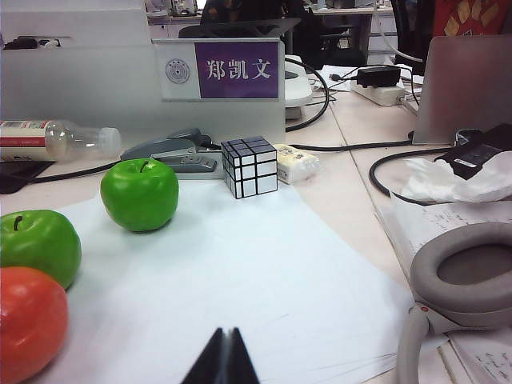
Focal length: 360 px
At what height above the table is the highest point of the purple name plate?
15.9 centimeters
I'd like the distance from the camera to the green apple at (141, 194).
36.9 centimeters
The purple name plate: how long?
11.9 centimeters
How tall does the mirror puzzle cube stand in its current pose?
5.8 centimeters
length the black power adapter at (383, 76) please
8.8 centimeters
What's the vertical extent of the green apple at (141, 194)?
7.0 centimeters
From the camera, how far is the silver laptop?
54.7 centimeters
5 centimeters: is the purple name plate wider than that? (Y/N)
Y
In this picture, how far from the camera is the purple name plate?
53.8 centimeters
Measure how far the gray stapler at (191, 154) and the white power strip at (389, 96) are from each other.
47.6 centimeters
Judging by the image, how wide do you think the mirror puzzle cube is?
6.6 centimeters
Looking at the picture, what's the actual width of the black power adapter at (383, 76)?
4.4 centimeters
